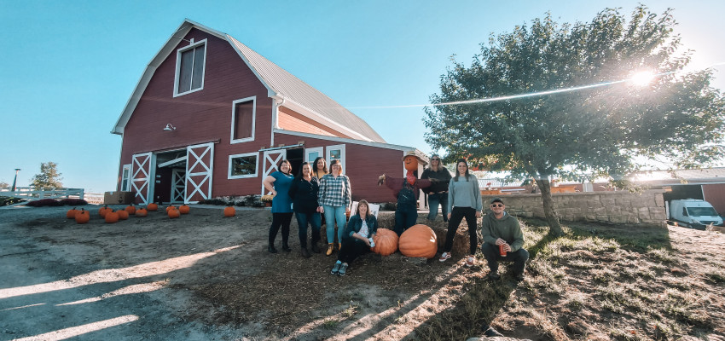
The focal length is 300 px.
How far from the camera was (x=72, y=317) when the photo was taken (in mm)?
3049

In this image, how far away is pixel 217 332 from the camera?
9.56 ft

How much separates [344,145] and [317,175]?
6.05 m

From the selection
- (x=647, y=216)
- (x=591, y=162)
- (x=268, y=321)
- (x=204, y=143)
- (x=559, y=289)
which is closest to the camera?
(x=268, y=321)

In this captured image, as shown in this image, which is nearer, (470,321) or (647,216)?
(470,321)

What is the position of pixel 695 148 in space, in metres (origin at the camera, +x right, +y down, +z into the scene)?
(7.09, -0.46, 6.34)

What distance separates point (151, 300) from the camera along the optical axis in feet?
11.6

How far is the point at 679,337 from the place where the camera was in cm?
301

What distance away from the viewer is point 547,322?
126 inches

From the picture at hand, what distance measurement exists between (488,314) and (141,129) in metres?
19.4

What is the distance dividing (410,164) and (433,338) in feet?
12.6

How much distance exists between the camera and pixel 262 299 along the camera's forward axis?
362 cm

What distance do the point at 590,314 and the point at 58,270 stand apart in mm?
7116

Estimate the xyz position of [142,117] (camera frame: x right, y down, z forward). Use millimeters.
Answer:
(-12193, -2960, 16531)

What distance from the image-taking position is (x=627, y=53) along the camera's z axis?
647 centimetres

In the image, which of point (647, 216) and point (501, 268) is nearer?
point (501, 268)

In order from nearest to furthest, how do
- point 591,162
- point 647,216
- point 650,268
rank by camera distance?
point 650,268 → point 591,162 → point 647,216

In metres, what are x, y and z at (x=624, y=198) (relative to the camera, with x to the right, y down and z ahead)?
(7.76, 0.82, 8.81)

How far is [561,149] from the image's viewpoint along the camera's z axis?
6871mm

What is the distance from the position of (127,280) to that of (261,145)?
372 inches

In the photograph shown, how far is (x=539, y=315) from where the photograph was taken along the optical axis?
332 cm

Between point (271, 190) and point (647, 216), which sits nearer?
point (271, 190)

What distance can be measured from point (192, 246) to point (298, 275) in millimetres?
2903
